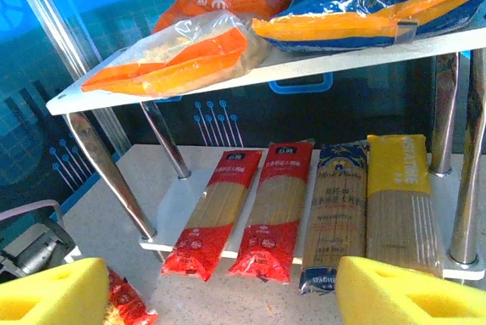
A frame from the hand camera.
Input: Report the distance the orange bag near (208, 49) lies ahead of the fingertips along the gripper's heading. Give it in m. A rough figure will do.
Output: 0.20 metres
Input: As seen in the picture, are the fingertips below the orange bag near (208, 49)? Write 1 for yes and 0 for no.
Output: 1
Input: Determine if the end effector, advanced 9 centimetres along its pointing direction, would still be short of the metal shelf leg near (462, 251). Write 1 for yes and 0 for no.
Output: 1
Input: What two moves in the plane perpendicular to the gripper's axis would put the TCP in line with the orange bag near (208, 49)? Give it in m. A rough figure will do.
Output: left by 0.01 metres, then up by 0.03 metres
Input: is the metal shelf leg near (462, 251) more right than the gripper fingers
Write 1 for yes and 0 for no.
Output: 1
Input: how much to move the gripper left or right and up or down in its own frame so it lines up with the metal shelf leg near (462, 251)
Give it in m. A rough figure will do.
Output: right by 0.28 metres, then down by 0.19 metres
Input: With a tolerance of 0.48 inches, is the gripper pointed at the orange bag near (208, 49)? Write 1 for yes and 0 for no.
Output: 0
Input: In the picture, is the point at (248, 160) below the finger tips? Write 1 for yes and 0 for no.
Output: 0
